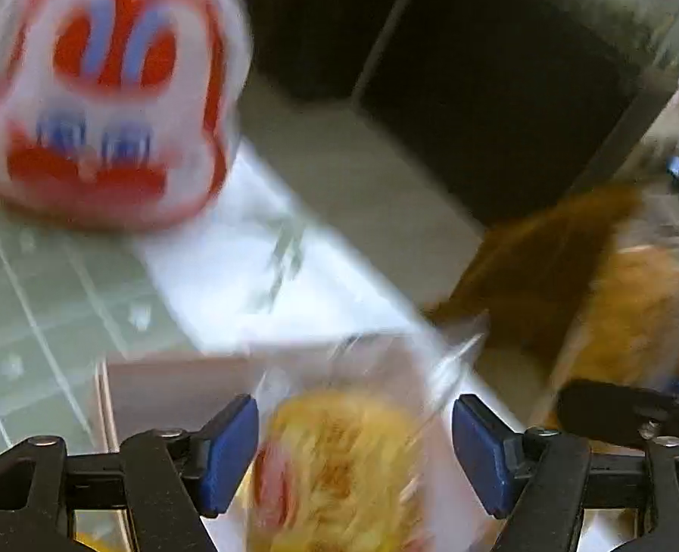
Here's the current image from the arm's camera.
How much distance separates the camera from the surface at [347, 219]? 6.3 feet
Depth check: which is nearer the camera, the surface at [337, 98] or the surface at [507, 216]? The surface at [507, 216]
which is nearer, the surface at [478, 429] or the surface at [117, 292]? The surface at [478, 429]
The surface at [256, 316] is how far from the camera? 1.4 feet
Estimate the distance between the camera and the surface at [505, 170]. 6.6 feet
